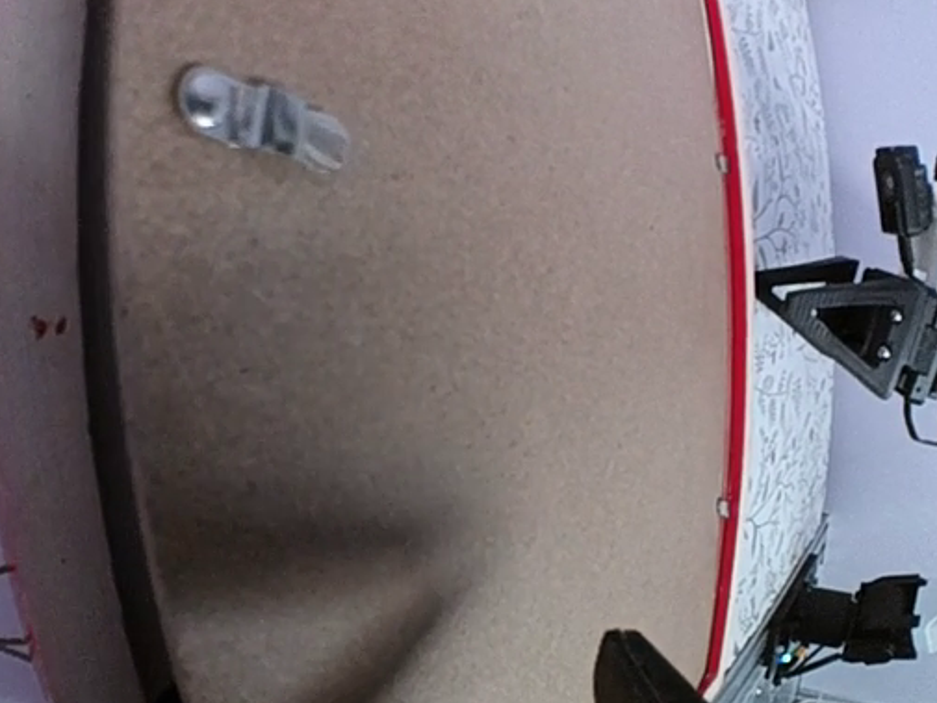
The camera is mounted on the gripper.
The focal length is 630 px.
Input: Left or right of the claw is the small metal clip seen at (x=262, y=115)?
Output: left
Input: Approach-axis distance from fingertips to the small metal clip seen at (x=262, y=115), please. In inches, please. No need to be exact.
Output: 2
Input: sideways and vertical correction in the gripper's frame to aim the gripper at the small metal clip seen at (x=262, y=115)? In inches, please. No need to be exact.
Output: 1 left, 3 up
